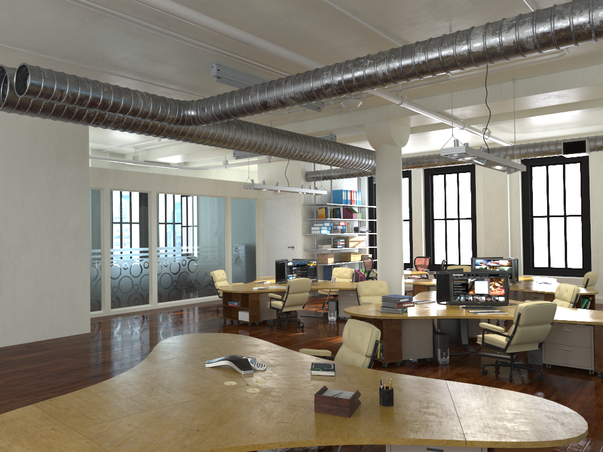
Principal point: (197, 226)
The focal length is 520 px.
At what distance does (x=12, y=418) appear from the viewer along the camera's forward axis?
10.9ft

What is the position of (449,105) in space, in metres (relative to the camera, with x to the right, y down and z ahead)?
(4.61, -2.21, 9.54)

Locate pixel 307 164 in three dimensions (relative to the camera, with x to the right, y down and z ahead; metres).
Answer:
(3.33, -1.87, 15.83)

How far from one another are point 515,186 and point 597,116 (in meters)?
3.51

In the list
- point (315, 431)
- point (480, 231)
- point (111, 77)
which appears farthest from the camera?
point (480, 231)

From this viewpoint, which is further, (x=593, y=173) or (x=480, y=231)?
(x=480, y=231)

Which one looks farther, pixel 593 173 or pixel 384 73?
pixel 593 173

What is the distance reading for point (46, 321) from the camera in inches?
378

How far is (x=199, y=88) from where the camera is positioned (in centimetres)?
908

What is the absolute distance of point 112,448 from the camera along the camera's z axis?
2827mm

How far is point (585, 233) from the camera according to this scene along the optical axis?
13865mm

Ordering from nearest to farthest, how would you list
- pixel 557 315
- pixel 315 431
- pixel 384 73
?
pixel 315 431 < pixel 384 73 < pixel 557 315

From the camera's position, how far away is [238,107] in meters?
6.44

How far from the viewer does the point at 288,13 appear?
602cm

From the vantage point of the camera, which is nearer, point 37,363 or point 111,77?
point 37,363

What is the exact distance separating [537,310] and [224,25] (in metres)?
5.11

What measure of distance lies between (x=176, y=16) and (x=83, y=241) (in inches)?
235

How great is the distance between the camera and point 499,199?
14926mm

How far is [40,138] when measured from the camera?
31.4ft

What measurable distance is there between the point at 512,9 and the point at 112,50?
16.1 ft

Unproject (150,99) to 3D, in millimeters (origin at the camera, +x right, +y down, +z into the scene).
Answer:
(-587, -1586, 6556)

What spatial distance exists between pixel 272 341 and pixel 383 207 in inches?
148

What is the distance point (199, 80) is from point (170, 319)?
5487 millimetres
